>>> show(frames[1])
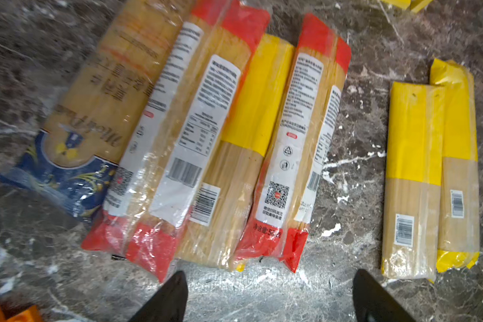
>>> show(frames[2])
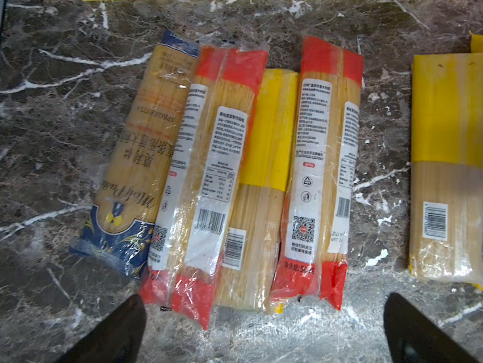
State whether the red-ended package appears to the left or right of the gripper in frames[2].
right
